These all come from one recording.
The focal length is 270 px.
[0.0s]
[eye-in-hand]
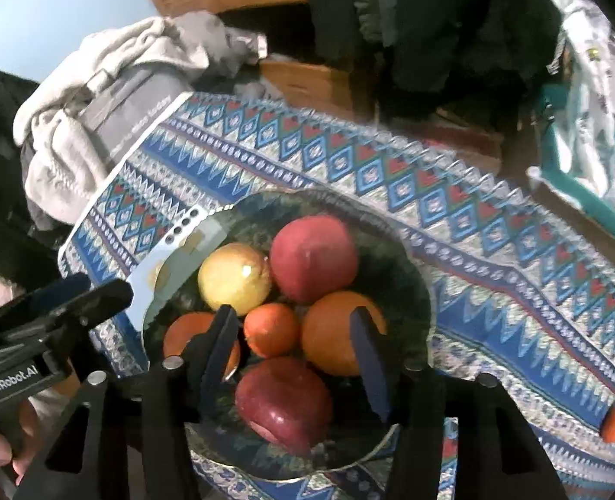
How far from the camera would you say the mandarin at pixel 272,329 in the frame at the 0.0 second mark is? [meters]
0.197 meters
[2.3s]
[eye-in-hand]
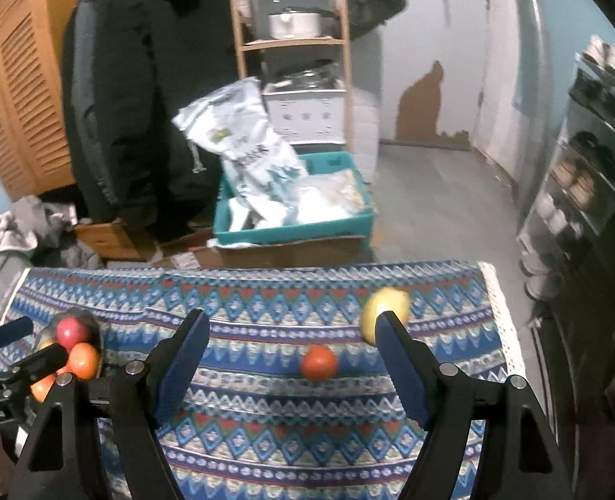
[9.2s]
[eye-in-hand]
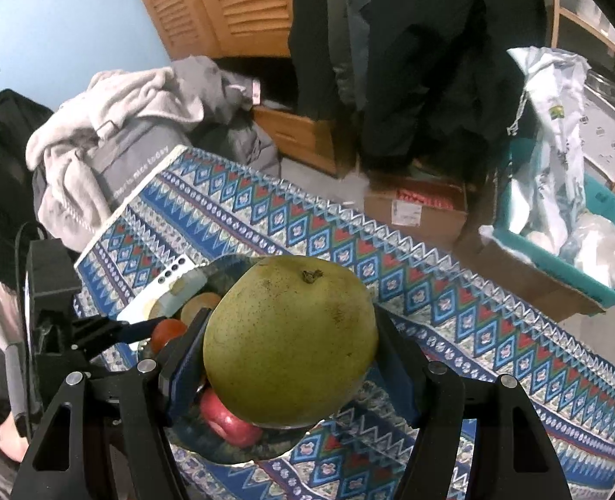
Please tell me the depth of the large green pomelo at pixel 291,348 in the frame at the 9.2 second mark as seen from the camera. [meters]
0.080 meters
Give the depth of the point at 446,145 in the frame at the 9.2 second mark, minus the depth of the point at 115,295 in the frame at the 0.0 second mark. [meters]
0.364 meters
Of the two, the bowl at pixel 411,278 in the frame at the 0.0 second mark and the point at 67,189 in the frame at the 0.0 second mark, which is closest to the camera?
the bowl at pixel 411,278 in the frame at the 0.0 second mark
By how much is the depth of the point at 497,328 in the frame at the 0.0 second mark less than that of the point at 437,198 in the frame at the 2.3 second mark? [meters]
0.992 meters
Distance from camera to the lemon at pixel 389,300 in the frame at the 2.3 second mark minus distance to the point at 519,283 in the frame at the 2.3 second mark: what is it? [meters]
-0.469 meters
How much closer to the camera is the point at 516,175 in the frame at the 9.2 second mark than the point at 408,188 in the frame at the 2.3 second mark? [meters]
0.836 meters
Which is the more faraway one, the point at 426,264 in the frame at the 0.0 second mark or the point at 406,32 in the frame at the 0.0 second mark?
the point at 406,32 in the frame at the 0.0 second mark
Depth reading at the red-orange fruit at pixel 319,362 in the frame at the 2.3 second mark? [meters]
0.314 meters
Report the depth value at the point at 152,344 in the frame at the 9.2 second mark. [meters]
0.198 meters
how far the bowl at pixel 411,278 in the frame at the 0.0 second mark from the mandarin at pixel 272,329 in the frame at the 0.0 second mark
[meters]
0.111 meters
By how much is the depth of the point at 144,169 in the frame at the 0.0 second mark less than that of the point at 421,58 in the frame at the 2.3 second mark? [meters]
0.764 meters
